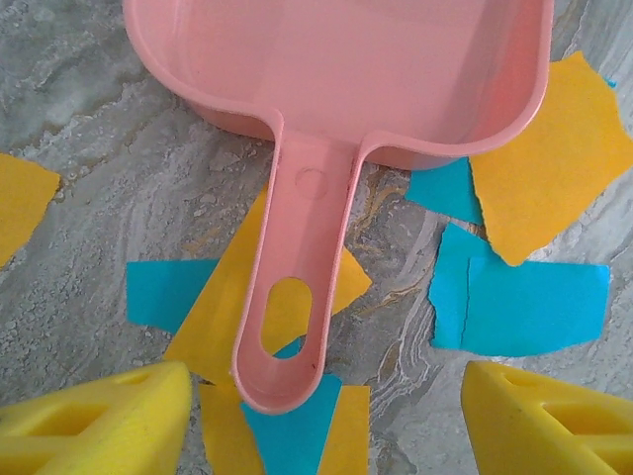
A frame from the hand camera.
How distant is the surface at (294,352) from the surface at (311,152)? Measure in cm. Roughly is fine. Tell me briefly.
Looks like 7 cm.
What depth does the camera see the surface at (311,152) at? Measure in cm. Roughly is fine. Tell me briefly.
12 cm from the camera.
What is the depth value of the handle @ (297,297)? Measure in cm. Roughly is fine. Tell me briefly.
About 14 cm.
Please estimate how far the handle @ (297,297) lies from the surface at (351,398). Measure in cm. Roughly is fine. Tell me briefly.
roughly 4 cm
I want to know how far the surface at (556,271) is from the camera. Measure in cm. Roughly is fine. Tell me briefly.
About 15 cm.
